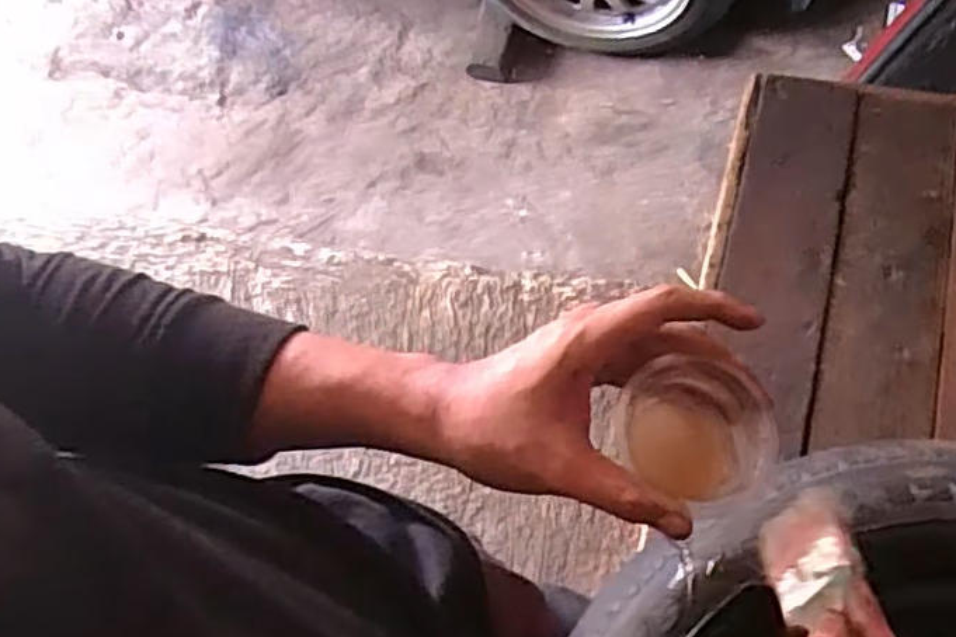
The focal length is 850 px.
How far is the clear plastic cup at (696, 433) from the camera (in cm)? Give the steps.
Endpoints: (615, 430), (777, 430)
Real size ≈ 7.7 cm
Size in pixels = 777 − 615 = 162 px
Distance = focal length × real size ÷ size in pixels = 850 × 7.7 ÷ 162 = 40.4 cm
